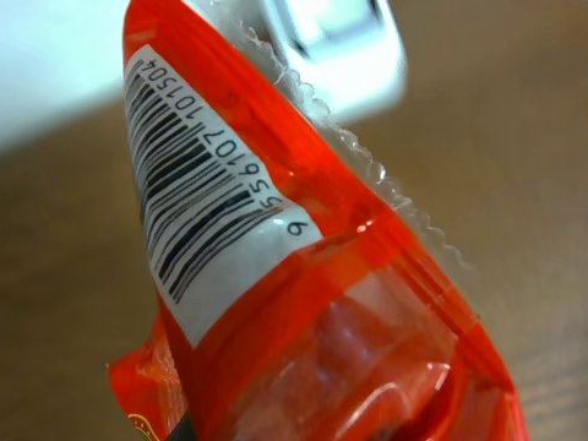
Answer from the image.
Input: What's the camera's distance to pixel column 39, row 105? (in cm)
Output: 39 centimetres
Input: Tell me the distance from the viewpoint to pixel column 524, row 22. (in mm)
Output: 371 millimetres
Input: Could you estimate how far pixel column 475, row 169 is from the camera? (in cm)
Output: 34 centimetres
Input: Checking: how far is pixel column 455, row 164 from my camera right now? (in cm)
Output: 35 centimetres
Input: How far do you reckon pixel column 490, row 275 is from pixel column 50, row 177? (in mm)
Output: 419 millimetres
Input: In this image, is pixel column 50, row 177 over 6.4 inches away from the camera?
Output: yes
